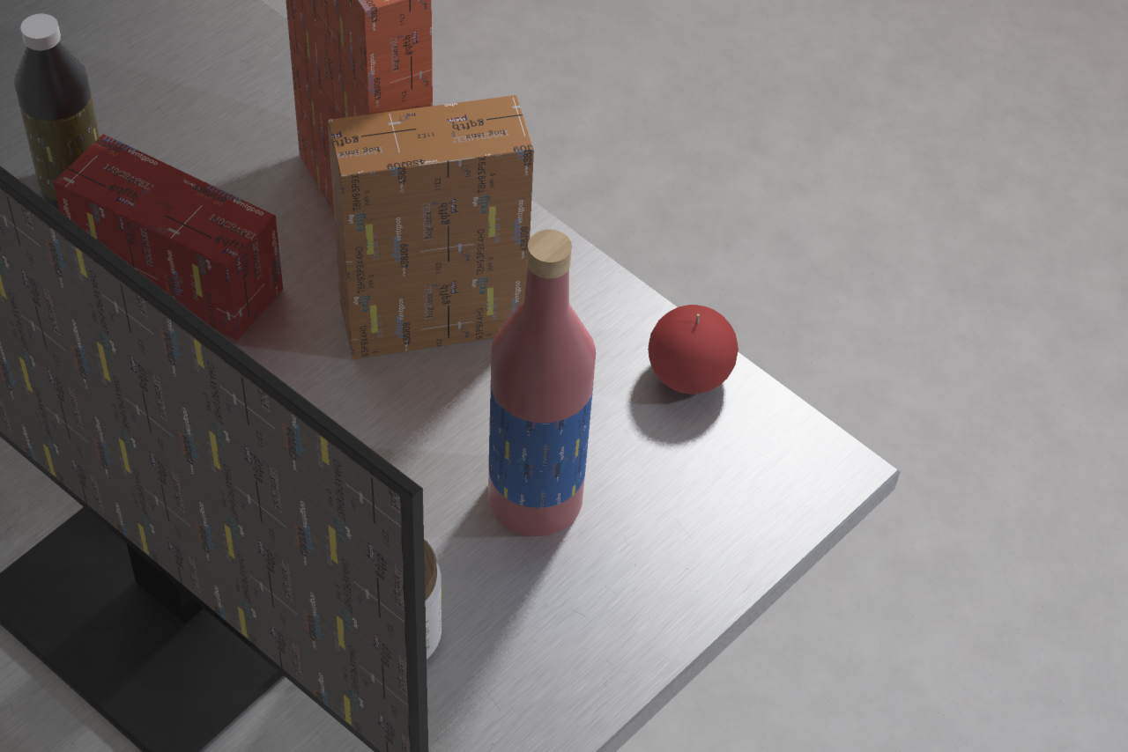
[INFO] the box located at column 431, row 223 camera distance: 1.55 metres
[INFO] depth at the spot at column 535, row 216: 1.77 metres
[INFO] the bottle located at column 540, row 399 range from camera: 1.42 metres
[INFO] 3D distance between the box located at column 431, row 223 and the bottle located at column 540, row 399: 0.21 metres
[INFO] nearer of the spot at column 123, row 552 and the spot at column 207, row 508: the spot at column 207, row 508
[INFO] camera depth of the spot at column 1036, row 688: 2.35 metres
